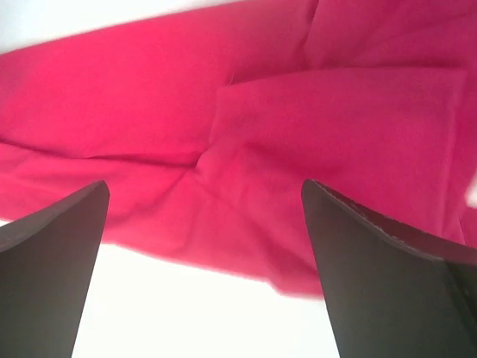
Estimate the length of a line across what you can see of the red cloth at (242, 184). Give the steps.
Actual size ≈ 23.1 cm
Edge pixels: (195, 10), (269, 280)
Apparent size = √((269 - 195)² + (280 - 10)²) = 280 px
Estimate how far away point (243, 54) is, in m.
0.27
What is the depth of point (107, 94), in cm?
32.1
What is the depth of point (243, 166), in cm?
26.8
